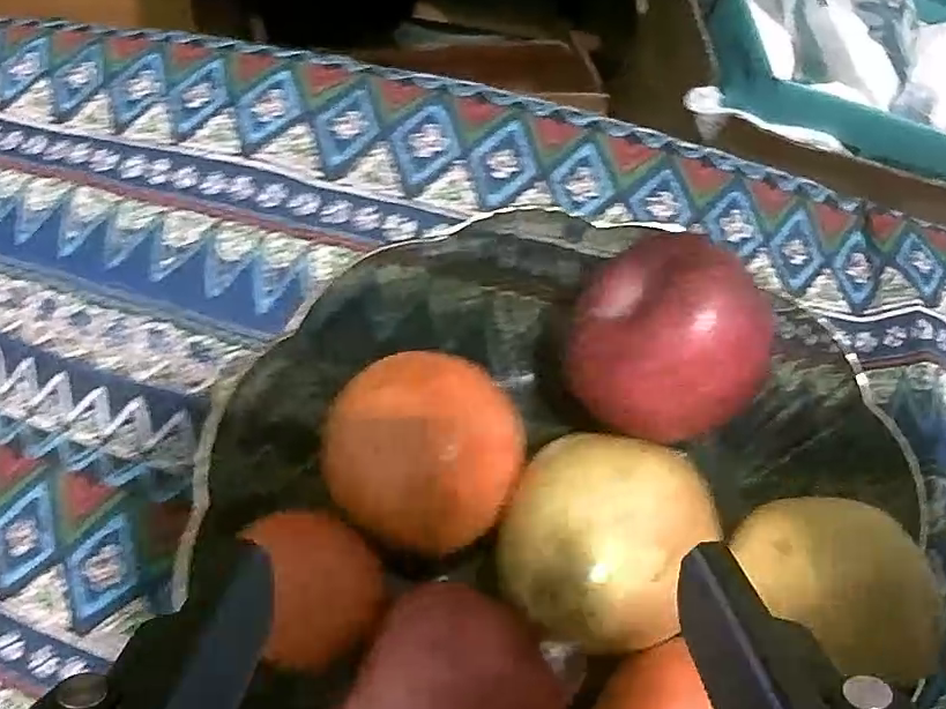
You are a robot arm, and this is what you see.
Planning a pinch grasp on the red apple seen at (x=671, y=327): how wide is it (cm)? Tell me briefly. 6.9 cm
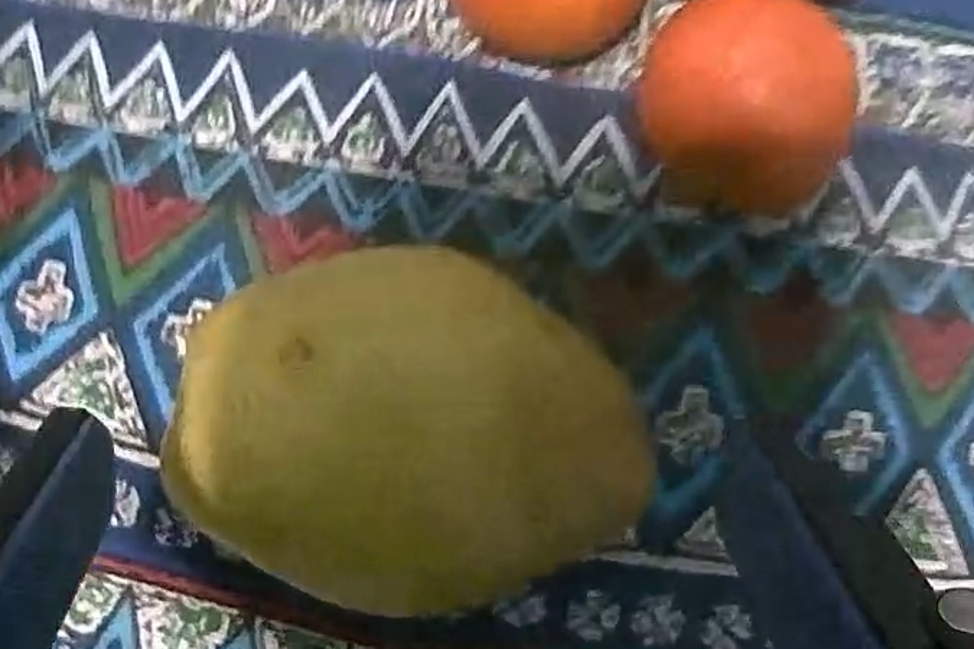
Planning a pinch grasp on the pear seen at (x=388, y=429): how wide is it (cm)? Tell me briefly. 6.5 cm
